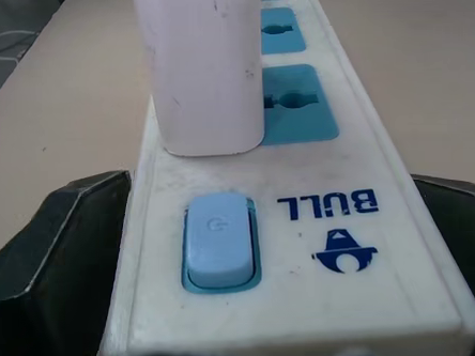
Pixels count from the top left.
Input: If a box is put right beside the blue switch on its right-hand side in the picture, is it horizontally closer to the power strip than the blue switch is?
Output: yes
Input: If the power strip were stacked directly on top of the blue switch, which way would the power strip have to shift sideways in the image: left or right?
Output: left
